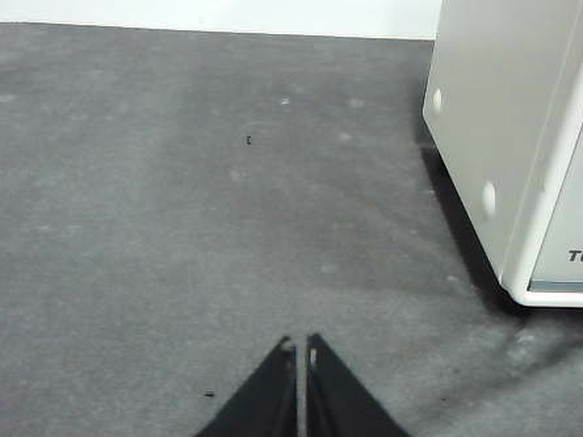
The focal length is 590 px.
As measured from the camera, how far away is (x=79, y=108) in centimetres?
50.5

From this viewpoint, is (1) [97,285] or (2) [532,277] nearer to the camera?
(2) [532,277]

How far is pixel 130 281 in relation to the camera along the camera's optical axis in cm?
32.3

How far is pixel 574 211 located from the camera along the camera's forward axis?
0.842 feet

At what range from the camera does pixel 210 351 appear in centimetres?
28.3

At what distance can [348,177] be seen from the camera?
1.386 ft

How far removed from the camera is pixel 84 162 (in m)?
0.429

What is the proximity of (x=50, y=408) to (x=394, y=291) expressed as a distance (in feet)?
0.573

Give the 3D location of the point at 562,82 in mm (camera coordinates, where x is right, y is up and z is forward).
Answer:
(106, 53, 231)

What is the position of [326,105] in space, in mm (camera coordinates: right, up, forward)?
(31, 100, 527)

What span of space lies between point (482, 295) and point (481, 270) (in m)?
0.022

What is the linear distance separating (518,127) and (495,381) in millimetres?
116

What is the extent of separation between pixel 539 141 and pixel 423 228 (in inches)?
5.06

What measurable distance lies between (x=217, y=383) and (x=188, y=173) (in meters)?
0.191

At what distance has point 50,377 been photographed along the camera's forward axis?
0.268 meters

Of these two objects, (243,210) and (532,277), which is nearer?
(532,277)

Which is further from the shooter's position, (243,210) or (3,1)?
(3,1)

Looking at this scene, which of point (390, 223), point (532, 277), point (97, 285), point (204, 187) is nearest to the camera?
point (532, 277)

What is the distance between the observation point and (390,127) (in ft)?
1.619

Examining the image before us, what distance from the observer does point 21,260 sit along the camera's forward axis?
0.335 meters

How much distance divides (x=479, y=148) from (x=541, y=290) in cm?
8.5

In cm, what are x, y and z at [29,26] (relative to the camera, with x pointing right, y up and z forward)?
(-30.0, 22.0, 69.1)

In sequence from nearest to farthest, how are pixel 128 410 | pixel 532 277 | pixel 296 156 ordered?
pixel 128 410 → pixel 532 277 → pixel 296 156
